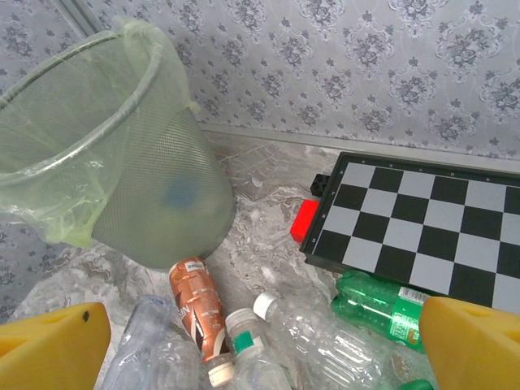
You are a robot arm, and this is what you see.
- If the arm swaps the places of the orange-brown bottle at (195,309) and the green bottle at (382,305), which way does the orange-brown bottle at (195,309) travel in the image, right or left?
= right
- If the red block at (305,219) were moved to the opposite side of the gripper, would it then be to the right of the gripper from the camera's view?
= no
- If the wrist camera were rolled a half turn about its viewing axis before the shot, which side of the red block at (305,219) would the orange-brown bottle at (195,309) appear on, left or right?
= right
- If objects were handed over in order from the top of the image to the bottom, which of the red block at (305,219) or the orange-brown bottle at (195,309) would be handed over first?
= the red block
